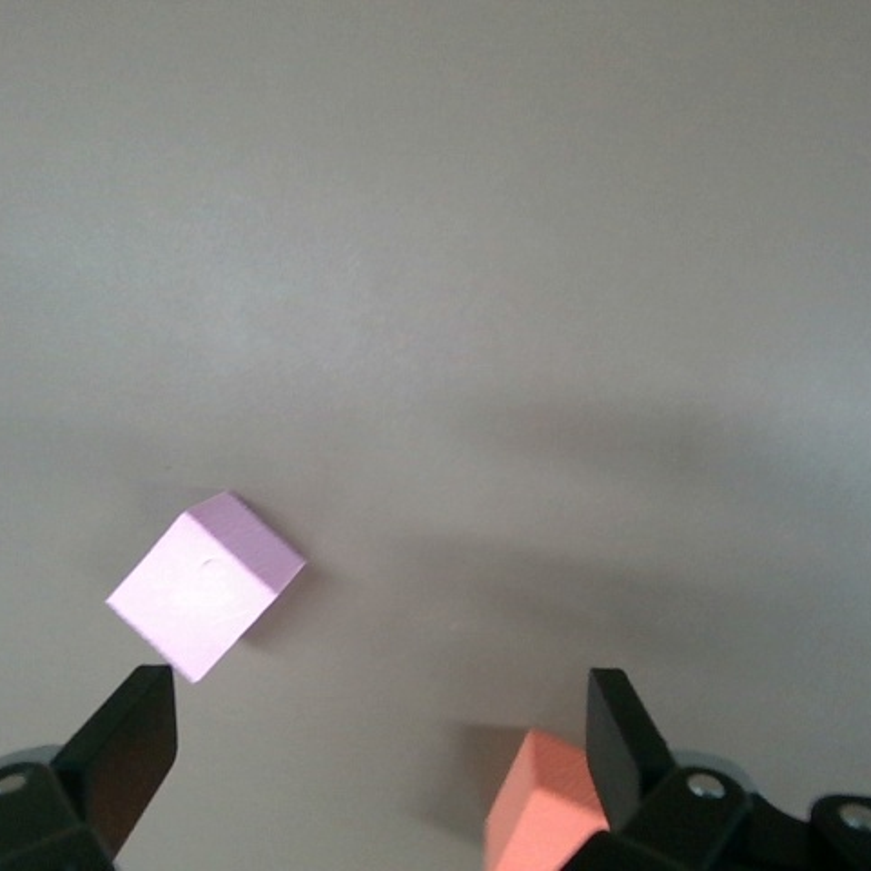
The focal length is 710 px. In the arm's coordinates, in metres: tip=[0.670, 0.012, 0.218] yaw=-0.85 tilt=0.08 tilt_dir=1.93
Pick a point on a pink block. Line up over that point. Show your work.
Pink block: pixel (220, 567)
Spot straight below the gripper: (438, 532)
Error right in the image ~ -0.102 m
Error up in the image ~ -0.007 m
Image right, in the arm's axes = (cos(yaw), sin(yaw)) = (cos(-0.85), sin(-0.85)) = (0.660, -0.751)
Image up, in the arm's axes = (-sin(yaw), cos(yaw)) = (0.751, 0.660)
Move = error right * image right + error up * image up = -0.102 * (0.660, -0.751) + (-0.007) * (0.751, 0.660) = (-0.073, 0.072) m
Goal = tip + move = (0.670, 0.012) + (-0.073, 0.072) = (0.597, 0.084) m
Length of the move = sqrt((-0.073)**2 + 0.072**2) = 0.103 m
Lined up before the move (within 0.02 m)? 0.103 >= 0.02, so no
